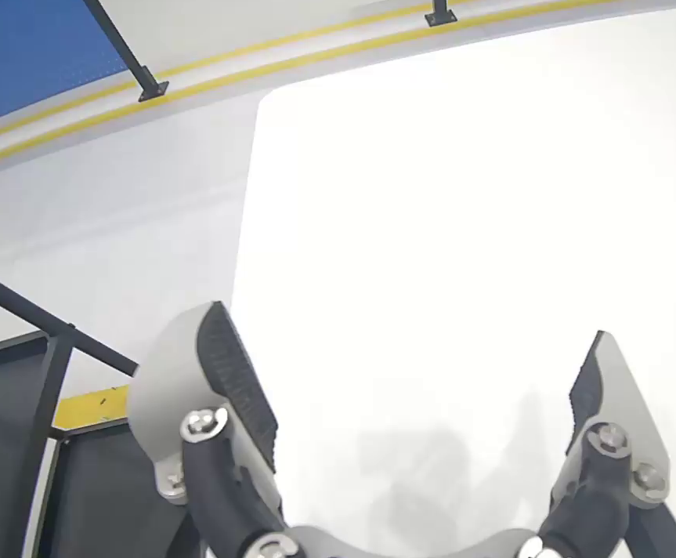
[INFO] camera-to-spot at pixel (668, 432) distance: 0.14 metres
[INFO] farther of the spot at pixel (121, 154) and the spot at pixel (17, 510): the spot at pixel (121, 154)
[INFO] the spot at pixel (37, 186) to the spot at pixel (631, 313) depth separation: 1.85 metres
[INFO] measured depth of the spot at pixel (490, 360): 0.19 metres
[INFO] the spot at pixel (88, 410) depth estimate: 1.01 metres
